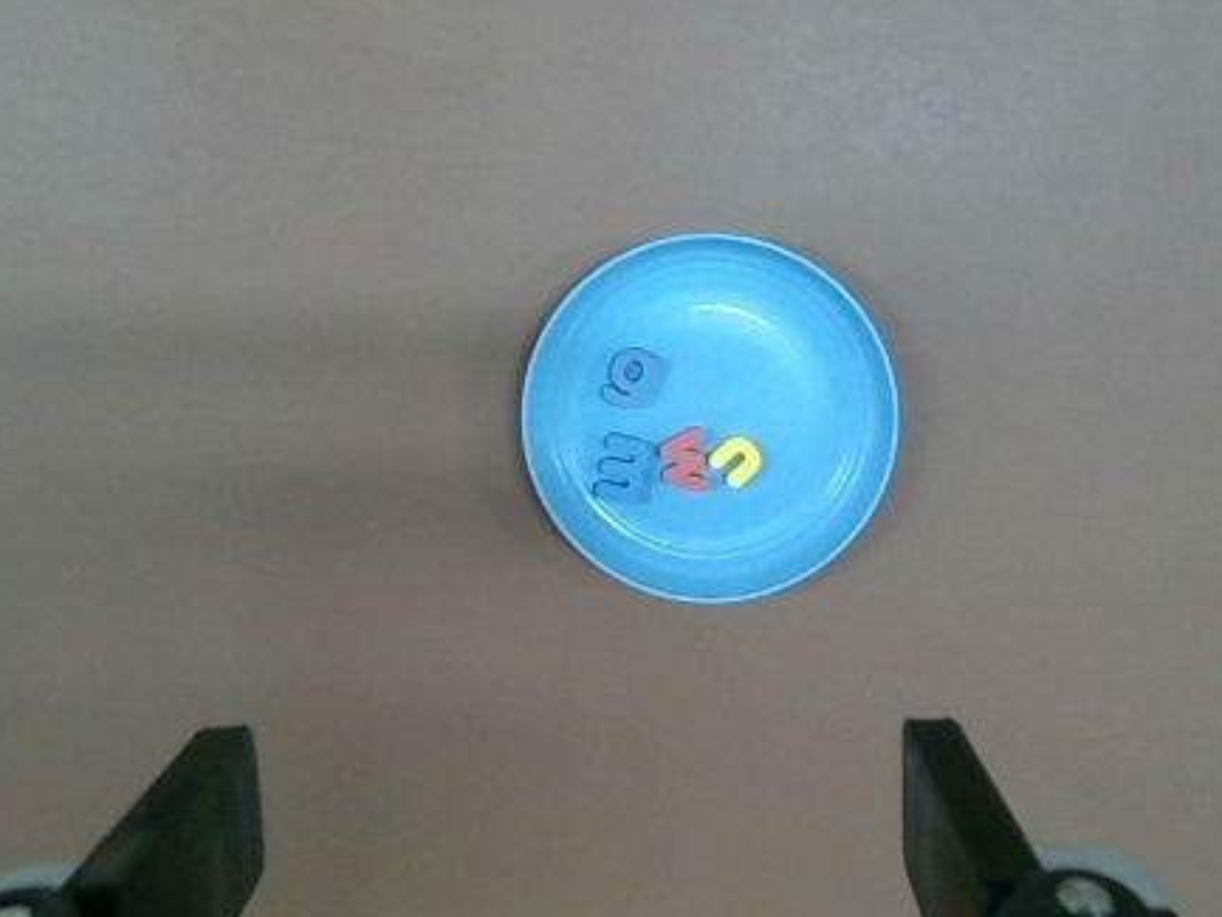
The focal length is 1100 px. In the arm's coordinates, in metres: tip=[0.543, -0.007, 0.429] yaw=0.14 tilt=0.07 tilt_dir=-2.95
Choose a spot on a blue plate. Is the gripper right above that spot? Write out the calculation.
Blue plate: pixel (709, 385)
Where the gripper would land: (681, 357)
Gap right in the picture ≈ 0.015 m
Gap up in the picture ≈ -0.015 m
Picture right, in the arm's axes = (cos(yaw), sin(yaw)) = (cos(0.14), sin(0.14)) = (0.990, 0.140)
Picture up, in the arm's axes = (-sin(yaw), cos(yaw)) = (-0.140, 0.990)
Move = gap right · picture right + gap up · picture up = 0.015 · (0.990, 0.140) + (-0.015) · (-0.140, 0.990) = (0.017, -0.013) m
New position = tip + move = (0.543, -0.007) + (0.017, -0.013) = (0.560, -0.020) m
Length of the move = √(0.017² + (-0.013)²) = 0.021 m
Lined up (within 0.02 m)? 0.021 ≥ 0.02, so no
